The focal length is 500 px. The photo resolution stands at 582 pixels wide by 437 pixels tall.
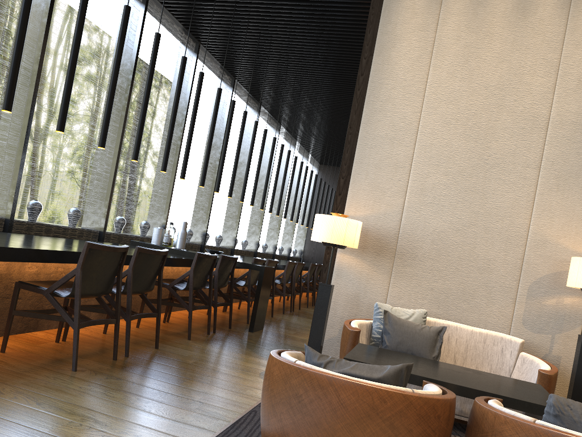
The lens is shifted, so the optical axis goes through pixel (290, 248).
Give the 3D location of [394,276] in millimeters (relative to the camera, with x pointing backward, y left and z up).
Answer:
(-4115, -844, -228)

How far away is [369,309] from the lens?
13.6ft

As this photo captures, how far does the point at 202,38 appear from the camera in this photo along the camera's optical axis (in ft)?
25.4

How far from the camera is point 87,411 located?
259 cm

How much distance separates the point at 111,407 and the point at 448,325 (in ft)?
8.00

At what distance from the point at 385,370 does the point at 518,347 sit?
2184 mm

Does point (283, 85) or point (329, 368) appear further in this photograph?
point (283, 85)

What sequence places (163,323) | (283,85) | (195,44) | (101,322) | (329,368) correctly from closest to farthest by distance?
(329,368) → (101,322) → (163,323) → (195,44) → (283,85)

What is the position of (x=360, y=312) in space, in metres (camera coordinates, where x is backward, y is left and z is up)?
(-4.17, -0.57, -0.53)

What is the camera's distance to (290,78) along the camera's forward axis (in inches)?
349

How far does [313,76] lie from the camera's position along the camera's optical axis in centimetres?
853

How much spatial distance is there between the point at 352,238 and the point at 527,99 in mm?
1748

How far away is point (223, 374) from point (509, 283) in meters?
2.29

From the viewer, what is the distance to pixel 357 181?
4235mm

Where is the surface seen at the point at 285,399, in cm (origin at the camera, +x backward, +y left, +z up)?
(-190, 2, -57)

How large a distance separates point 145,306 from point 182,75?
8.30 feet

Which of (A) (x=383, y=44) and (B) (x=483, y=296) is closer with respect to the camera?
(B) (x=483, y=296)

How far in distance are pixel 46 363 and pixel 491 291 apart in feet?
10.6

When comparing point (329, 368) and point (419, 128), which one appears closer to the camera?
point (329, 368)

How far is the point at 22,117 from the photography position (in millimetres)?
5062

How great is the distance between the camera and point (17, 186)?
199 inches

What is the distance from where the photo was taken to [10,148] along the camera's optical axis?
508 centimetres

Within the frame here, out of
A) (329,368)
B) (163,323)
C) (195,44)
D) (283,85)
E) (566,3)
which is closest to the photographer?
(329,368)
